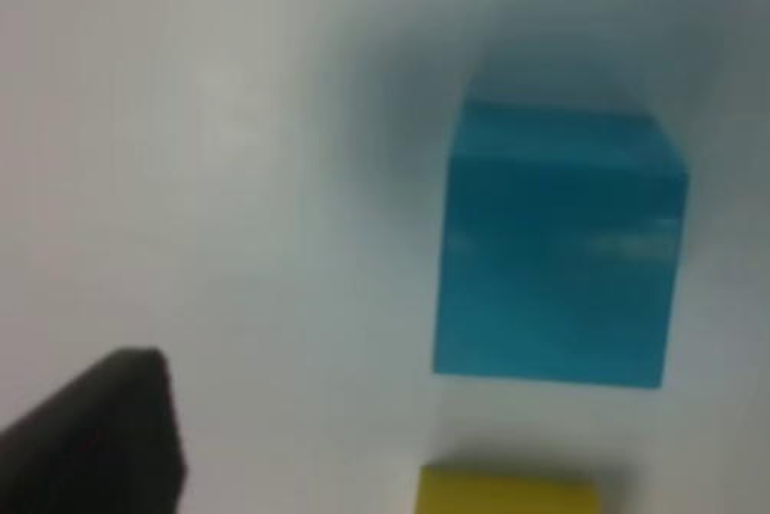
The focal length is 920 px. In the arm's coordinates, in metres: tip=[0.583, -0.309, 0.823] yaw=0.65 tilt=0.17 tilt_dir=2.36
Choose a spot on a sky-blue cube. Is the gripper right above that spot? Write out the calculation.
Sky-blue cube: at (562, 244)
Where the gripper would land: (519, 286)
Gap right in the image ~ 0.007 m
Gap up in the image ~ 0.007 m
Image right, in the arm's axes = (cos(yaw), sin(yaw)) = (cos(0.65), sin(0.65)) = (0.796, 0.605)
Image up, in the arm's axes = (-sin(yaw), cos(yaw)) = (-0.605, 0.796)
Move = gap right * image right + gap up * image up = 0.007 * (0.796, 0.605) + 0.007 * (-0.605, 0.796) = (0.001, 0.010) m
Target = tip + move = (0.583, -0.309) + (0.001, 0.010) = (0.584, -0.299) m
Length of the move = sqrt(0.001**2 + 0.010**2) = 0.010 m
Lined up (within 0.02 m)? 0.010 < 0.02, so yes
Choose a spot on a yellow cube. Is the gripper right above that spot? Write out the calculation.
Yellow cube: at (510, 493)
Where the gripper would land: (519, 286)
Gap right in the image ~ -0.002 m
Gap up in the image ~ -0.062 m
Image right, in the arm's axes = (cos(yaw), sin(yaw)) = (cos(0.65), sin(0.65)) = (0.796, 0.605)
Image up, in the arm's axes = (-sin(yaw), cos(yaw)) = (-0.605, 0.796)
Move = gap right * image right + gap up * image up = -0.002 * (0.796, 0.605) + (-0.062) * (-0.605, 0.796) = (0.036, -0.051) m
Target = tip + move = (0.583, -0.309) + (0.036, -0.051) = (0.619, -0.360) m
Length of the move = sqrt(0.036**2 + (-0.051)**2) = 0.062 m
Lined up (within 0.02 m)? 0.062 >= 0.02, so no
